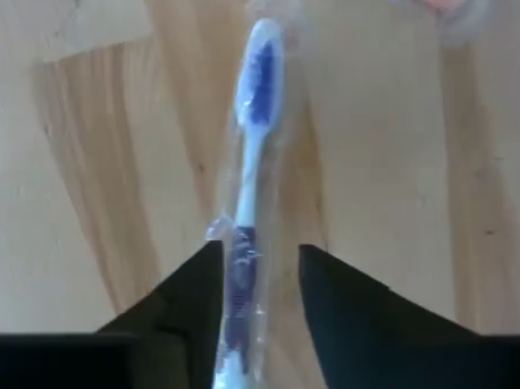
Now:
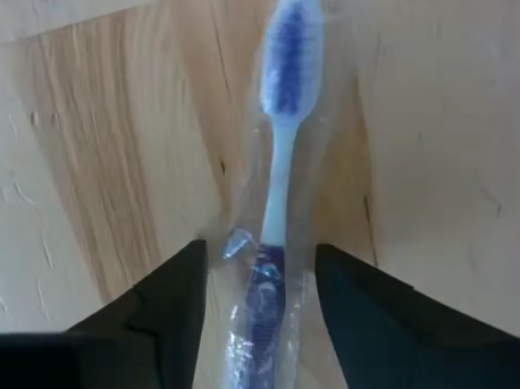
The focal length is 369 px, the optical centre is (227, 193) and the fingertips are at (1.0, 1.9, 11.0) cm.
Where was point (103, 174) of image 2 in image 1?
[104, 174]
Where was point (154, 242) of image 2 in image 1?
[146, 230]
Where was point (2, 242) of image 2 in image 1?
[20, 229]
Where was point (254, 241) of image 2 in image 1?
[232, 226]
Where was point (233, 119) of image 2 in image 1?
[210, 131]
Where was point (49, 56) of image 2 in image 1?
[61, 79]
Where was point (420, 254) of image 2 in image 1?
[360, 238]
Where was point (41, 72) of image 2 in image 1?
[54, 92]
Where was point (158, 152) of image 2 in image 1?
[149, 156]
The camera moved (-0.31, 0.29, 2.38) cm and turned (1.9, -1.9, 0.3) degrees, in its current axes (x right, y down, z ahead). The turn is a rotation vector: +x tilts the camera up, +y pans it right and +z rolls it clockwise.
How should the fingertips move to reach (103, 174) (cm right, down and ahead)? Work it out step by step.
In image 1: (104, 174)
Lens distortion: small, but there's too little parallax to triangulate reliably
Depth ≈ 9.9 cm
Right of the camera = (x − centre x) × depth / focal length = (103 − 227) × 9.9 / 369 = -3.3 cm
Down from the camera = (y − centre y) × depth / focal length = (174 − 193) × 9.9 / 369 = -0.5 cm
From the fingertips = (right, down, depth) − fingertips = (-3.3, -0.5, 9.9) − (1.0, 1.9, 11.0) = (-4.3, -2.4, -1.1) cm
Between the fingers? no
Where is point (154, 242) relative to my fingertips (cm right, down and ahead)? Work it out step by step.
In image 1: (146, 230)
Lens distortion: small
Without the rotation = (146, 230) rotated by (-1.9, 1.9, -0.3) degrees = (159, 243)
Parallax in x = 159 − 154 = 5 px, too small to triangulate
Depth ≈ 10.6 cm
Right of the camera = (x − centre x) × depth / focal length = (154 − 227) × 10.6 / 369 = -2.1 cm
Down from the camera = (y − centre y) × depth / focal length = (242 − 193) × 10.6 / 369 = 1.4 cm
From the fingertips = (right, down, depth) − fingertips = (-2.1, 1.4, 10.6) − (1.0, 1.9, 11.0) = (-3.1, -0.5, -0.4) cm
Between the fingers? maybe
